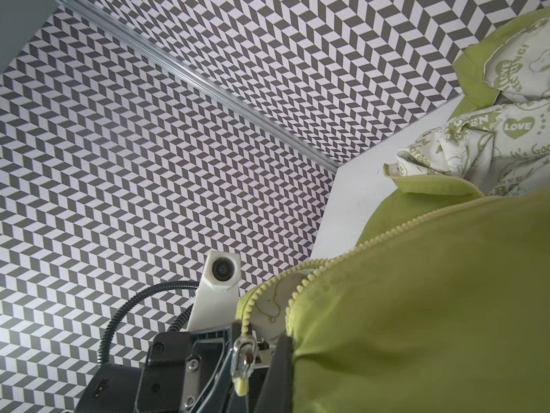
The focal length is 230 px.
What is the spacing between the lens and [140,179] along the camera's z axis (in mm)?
735

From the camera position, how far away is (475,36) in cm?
40.3

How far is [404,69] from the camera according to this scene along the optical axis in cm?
51.0

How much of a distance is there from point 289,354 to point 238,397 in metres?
0.024

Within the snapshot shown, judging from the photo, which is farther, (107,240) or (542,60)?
(107,240)

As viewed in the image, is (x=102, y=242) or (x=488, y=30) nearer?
(x=488, y=30)

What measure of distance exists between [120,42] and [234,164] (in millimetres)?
478

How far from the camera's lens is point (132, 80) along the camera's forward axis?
2.436ft

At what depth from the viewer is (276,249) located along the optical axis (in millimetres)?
867

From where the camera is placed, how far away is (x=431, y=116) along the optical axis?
21.73 inches

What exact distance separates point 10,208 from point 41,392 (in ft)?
1.514

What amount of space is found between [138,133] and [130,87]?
0.133 metres

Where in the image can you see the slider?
[243,353]

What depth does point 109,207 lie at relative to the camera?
27.66 inches

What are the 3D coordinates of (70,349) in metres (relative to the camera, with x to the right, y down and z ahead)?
(-0.569, 0.373, 0.648)

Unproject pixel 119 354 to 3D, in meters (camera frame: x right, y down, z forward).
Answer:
(-0.451, 0.403, 0.668)

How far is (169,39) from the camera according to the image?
0.705 metres

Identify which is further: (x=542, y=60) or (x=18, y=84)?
(x=18, y=84)
